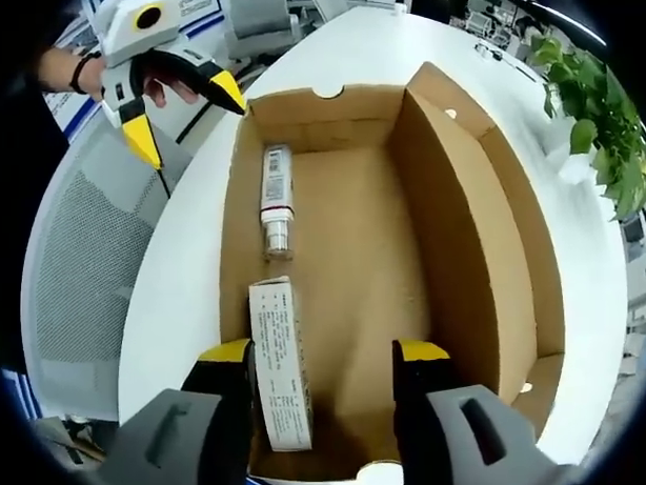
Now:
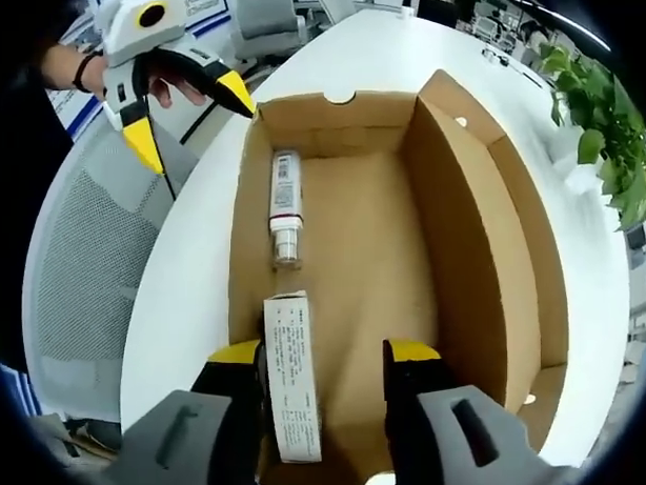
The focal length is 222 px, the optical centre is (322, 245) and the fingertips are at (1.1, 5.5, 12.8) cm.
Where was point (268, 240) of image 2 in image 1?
[260, 232]
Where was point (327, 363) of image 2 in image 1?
[319, 353]
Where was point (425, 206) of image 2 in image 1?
[415, 198]
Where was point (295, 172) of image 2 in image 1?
[285, 165]
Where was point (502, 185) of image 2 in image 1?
[493, 176]
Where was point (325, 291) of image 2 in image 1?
[317, 283]
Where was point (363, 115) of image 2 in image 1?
[351, 108]
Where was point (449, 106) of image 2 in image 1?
[438, 98]
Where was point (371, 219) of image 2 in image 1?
[361, 211]
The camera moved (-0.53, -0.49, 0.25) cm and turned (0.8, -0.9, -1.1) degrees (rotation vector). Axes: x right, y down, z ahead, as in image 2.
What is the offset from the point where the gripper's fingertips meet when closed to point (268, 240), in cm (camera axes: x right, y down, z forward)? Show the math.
Match in image 1: (260, 232)
Lens distortion: small
Without the rotation = (260, 232) rotated by (-0.8, 0.9, 1.1) degrees = (264, 234)
Disparity in y = 234 - 240 = -6 px, too small to triangulate
Depth ≈ 18.5 cm
Right of the camera = (x - centre x) × depth / focal length = (268 - 322) × 18.5 / 222 = -4.5 cm
Down from the camera = (y - centre y) × depth / focal length = (240 - 245) × 18.5 / 222 = -0.4 cm
From the fingertips = (right, down, depth) - fingertips = (-4.5, -0.4, 18.5) - (1.1, 5.5, 12.8) = (-5.6, -5.9, 5.7) cm
Between the fingers? no
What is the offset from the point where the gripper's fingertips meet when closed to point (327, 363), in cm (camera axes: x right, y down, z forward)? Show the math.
Match in image 1: (319, 353)
Lens distortion: small
Without the rotation = (319, 353) rotated by (-0.8, 0.9, 1.1) degrees = (320, 357)
Disparity in x = 320 - 327 = -7 px, too small to triangulate
Depth ≈ 16.9 cm
Right of the camera ≈ 0.4 cm
Down from the camera ≈ 9.9 cm
From the fingertips = (right, down, depth) - fingertips = (0.4, 9.9, 16.9) - (1.1, 5.5, 12.8) = (-0.7, 4.4, 4.1) cm
Between the fingers? no
